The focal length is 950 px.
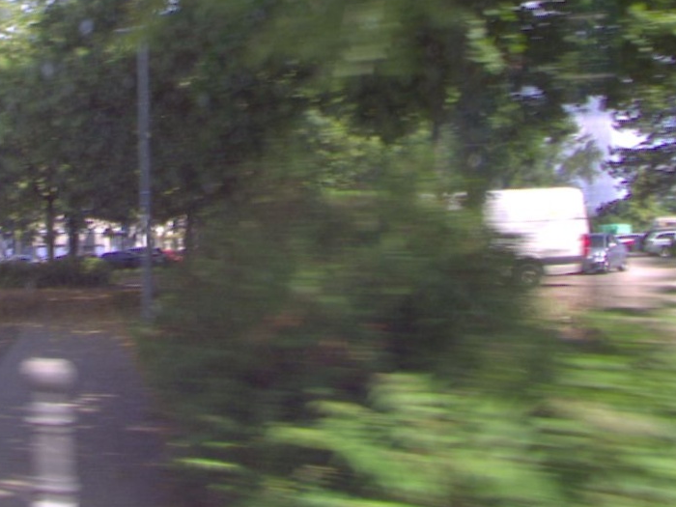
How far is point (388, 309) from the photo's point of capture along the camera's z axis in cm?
488

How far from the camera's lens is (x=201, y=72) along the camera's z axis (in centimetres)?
1177

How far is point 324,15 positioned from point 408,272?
208 centimetres

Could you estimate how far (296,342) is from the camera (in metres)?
4.67

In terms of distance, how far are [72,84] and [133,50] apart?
205cm

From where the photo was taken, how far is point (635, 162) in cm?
6950

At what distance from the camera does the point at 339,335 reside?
497 centimetres

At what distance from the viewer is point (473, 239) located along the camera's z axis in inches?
200

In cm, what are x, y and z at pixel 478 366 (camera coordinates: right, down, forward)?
(62, 50, 464)

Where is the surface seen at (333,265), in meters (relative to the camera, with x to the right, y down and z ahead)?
(-0.03, 0.05, 5.00)

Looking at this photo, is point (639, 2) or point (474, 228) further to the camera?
point (639, 2)

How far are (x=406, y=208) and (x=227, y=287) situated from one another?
4.57 ft

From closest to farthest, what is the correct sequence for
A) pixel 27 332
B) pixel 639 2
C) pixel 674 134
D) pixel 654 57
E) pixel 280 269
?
1. pixel 280 269
2. pixel 27 332
3. pixel 639 2
4. pixel 654 57
5. pixel 674 134

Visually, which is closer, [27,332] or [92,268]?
[27,332]

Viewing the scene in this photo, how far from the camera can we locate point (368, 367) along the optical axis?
5.54 m

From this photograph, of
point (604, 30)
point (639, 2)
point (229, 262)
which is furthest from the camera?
point (604, 30)

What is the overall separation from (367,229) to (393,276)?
0.69 meters

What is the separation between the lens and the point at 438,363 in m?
4.70

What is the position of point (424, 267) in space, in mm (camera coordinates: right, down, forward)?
(418, 67, 5033)

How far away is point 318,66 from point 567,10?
34.1 feet

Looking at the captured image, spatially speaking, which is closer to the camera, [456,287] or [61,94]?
[456,287]

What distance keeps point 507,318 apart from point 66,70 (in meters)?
14.3

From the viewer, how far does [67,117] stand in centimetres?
1619
